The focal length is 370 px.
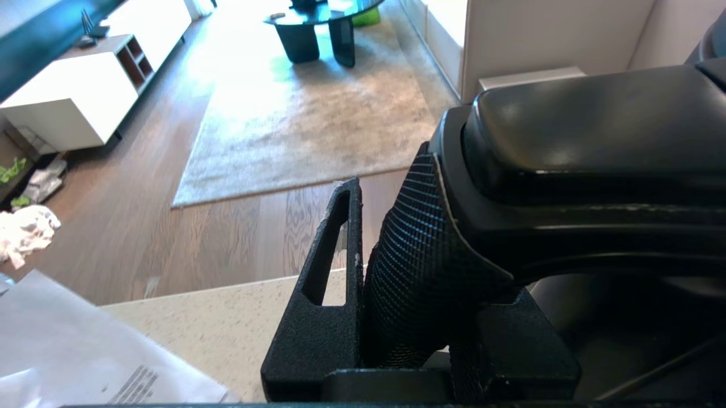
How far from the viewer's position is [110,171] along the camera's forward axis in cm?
216.9

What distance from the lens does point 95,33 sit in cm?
254.8

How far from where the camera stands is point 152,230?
1766 mm

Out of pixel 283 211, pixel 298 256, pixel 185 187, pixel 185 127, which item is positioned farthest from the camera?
pixel 185 127

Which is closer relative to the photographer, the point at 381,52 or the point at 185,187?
the point at 185,187

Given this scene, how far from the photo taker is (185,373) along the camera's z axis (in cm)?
34.5

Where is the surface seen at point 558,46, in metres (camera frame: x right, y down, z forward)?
(0.915, -0.756, 1.700)

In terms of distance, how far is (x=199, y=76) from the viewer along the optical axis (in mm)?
2973

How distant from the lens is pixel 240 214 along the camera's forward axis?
5.827ft

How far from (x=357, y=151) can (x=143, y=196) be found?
3.893 feet

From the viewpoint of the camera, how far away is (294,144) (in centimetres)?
213.1

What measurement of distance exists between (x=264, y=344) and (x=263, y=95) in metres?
2.498

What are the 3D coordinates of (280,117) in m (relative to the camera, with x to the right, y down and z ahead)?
(-0.534, -0.584, 2.362)

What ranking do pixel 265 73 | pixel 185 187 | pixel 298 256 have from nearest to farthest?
pixel 298 256 < pixel 185 187 < pixel 265 73

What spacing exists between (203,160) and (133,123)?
869 millimetres

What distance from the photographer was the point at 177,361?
0.355 metres

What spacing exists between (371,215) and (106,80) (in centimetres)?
186.2

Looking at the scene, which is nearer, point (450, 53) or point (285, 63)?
point (450, 53)

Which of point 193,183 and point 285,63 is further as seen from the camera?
point 285,63

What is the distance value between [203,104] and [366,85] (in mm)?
1178

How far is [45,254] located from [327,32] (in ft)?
8.018

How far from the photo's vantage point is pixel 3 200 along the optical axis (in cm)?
190.6

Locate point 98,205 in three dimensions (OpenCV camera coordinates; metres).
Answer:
(-1.428, -0.006, 1.954)
